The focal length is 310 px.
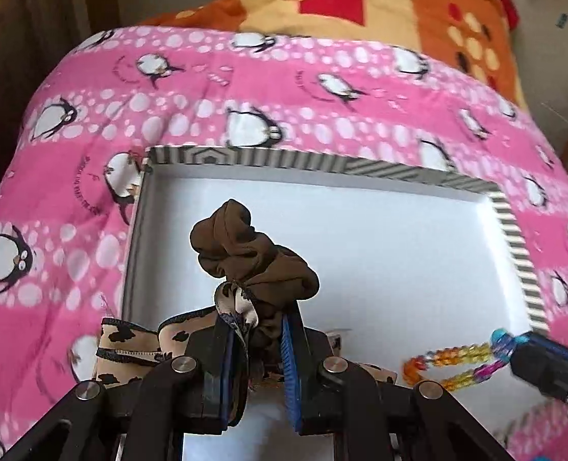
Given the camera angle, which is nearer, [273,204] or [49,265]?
[49,265]

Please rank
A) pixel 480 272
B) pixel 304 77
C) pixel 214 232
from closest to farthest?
pixel 214 232 < pixel 480 272 < pixel 304 77

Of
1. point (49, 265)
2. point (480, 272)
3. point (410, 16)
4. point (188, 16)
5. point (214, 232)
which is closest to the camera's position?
point (214, 232)

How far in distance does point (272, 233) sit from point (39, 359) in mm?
183

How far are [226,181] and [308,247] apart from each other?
0.079m

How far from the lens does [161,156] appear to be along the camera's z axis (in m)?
0.204

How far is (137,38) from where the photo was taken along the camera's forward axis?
0.280 m

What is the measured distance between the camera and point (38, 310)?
0.496 feet

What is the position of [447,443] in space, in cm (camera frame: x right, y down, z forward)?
(3.8, 4.7, 5.1)

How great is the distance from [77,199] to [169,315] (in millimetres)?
110

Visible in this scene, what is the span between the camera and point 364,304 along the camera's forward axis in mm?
213

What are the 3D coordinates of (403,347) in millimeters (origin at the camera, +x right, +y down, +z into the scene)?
(88, 83, 204)

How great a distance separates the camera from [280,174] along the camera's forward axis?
237 mm

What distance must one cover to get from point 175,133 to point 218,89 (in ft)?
0.225

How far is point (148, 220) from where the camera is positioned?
0.637 feet

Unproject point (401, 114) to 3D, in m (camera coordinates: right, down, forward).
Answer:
(0.129, -0.124, 0.306)

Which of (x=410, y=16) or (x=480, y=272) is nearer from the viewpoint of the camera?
(x=480, y=272)

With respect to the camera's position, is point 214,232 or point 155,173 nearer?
point 214,232

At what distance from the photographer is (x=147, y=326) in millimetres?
171

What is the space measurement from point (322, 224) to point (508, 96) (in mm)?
452

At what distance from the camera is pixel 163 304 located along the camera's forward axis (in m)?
0.182

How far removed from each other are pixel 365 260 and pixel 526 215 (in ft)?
0.875

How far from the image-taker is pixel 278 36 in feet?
1.048
